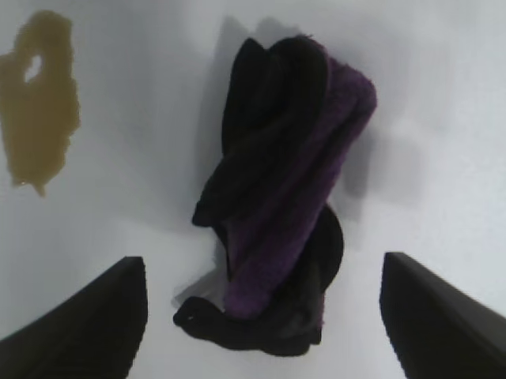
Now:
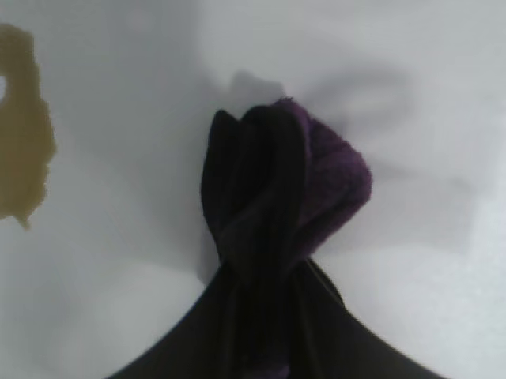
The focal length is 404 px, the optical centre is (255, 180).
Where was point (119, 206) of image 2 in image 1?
[130, 179]
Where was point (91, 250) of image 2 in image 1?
[99, 218]
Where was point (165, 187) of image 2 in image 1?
[174, 165]
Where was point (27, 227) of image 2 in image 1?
[42, 193]
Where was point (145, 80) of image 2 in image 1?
[166, 69]
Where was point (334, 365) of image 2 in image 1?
on the gripper
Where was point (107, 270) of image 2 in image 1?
[112, 237]
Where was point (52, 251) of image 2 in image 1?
[63, 217]
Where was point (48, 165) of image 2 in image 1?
[70, 137]
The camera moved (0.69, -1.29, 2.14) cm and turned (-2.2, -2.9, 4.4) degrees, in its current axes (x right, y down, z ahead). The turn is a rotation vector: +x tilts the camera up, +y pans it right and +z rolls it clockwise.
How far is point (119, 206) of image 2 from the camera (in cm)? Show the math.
In image 1: (130, 179)
Lens distortion: small
Without the rotation = (130, 179) rotated by (2.2, 2.9, -4.4) degrees = (152, 172)
Shift in y = 172 − 206 = -34 px
Pixels from centre = 172 − 180 = -8 px
Depth = (focal length × move down − pixels from centre × move ahead) / shift = (404 × (-1.29) − (-8) × 2.14) / (-34) = (-521.16 − (-17.12)) / (-34) = -504.04 / (-34) = 14.8 cm
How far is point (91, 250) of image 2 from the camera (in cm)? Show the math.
In image 1: (99, 218)
Lens distortion: small
Without the rotation = (99, 218) rotated by (2.2, 2.9, -4.4) degrees = (125, 213)
Shift in y = 213 − 250 = -37 px
Pixels from centre = 213 − 180 = 33 px
Depth = (focal length × move down − pixels from centre × move ahead) / shift = (404 × (-1.29) − 33 × 2.14) / (-37) = (-521.16 − 70.62) / (-37) = -591.78 / (-37) = 16.0 cm
